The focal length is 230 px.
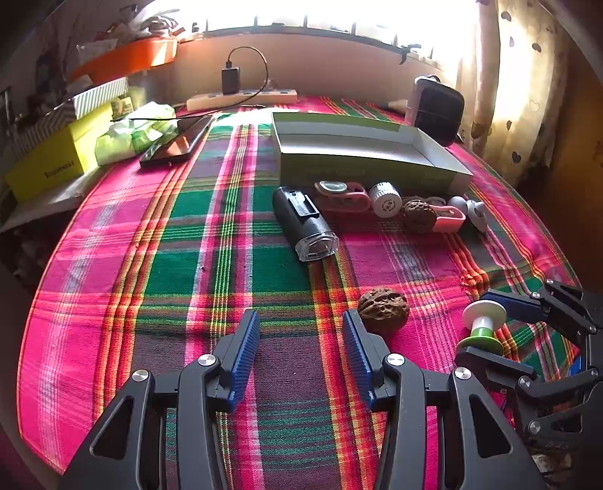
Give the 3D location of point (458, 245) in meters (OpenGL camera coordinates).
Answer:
(0.149, 0.011, -0.185)

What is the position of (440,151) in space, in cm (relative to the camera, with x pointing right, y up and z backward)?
(20.2, 15.3, -27.0)

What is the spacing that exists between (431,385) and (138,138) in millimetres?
388

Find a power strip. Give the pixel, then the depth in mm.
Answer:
(239, 97), 408 mm

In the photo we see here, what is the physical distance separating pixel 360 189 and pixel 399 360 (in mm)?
150

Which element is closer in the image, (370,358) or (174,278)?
(370,358)

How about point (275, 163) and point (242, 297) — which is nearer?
point (242, 297)

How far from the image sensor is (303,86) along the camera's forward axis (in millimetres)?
536

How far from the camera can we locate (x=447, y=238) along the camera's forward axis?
188mm

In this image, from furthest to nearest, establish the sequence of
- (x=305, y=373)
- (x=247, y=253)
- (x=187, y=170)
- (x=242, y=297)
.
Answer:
(x=187, y=170) → (x=247, y=253) → (x=242, y=297) → (x=305, y=373)

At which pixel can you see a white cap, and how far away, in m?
(384, 198), 0.180 m

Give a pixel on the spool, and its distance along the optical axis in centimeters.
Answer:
[482,328], 10.5 centimeters

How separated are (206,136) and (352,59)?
0.52m

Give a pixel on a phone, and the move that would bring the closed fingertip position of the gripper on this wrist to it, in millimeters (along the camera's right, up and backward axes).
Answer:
(177, 143), offset (-167, 187, -124)

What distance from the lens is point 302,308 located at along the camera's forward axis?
134 mm

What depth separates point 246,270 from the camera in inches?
5.85

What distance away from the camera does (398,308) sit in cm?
11.2

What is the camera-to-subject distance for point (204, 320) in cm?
12.2

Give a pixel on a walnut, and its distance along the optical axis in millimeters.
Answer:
(383, 309), 113 millimeters

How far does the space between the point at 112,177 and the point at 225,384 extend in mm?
310

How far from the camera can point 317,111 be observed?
414 mm

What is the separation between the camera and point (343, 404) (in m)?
0.10
